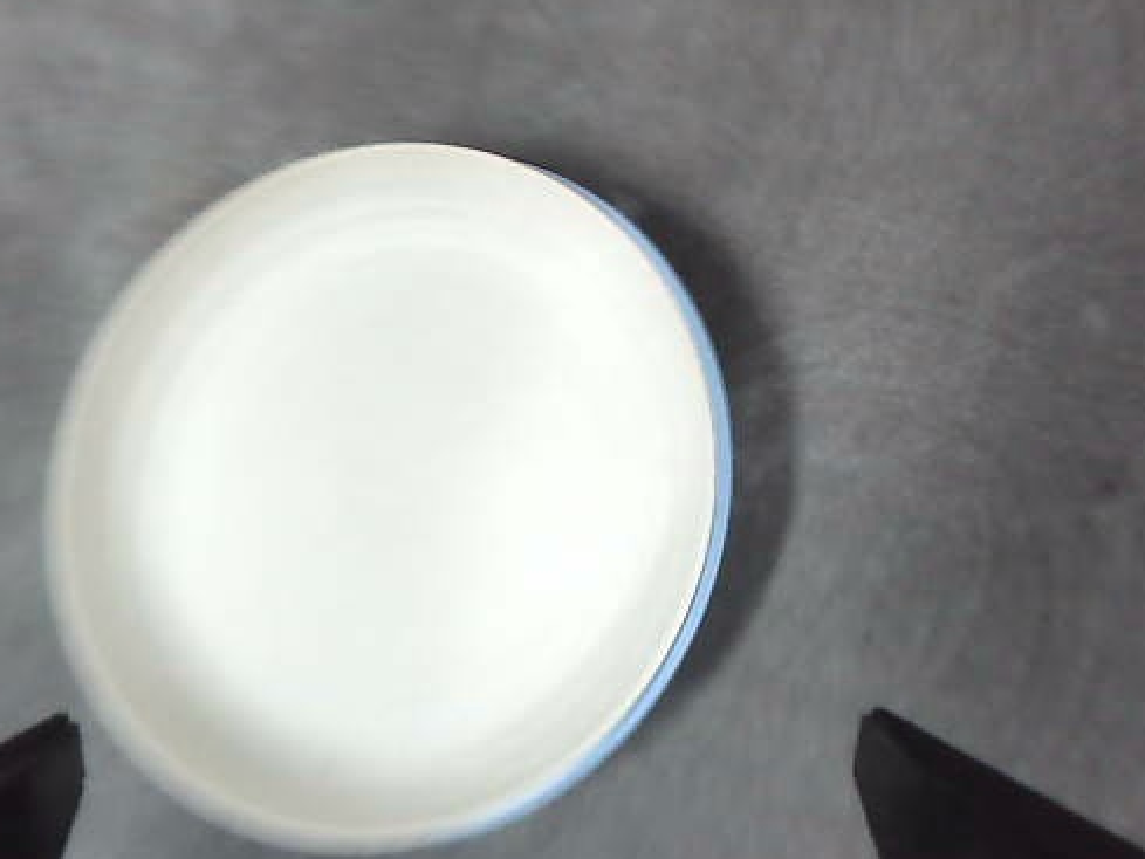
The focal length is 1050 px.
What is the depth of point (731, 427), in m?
0.286
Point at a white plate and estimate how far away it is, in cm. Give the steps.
Position in the image: (389, 483)
Endpoints: (388, 146), (388, 848)
Size in the image = 848 - 146 = 702 px
Physical size: about 20.0 cm
Distance from the camera = focal length * physical size / size in the image = 1050 * 20.0 / 702 = 29.9 cm
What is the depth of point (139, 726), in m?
0.311
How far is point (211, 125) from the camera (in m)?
0.385
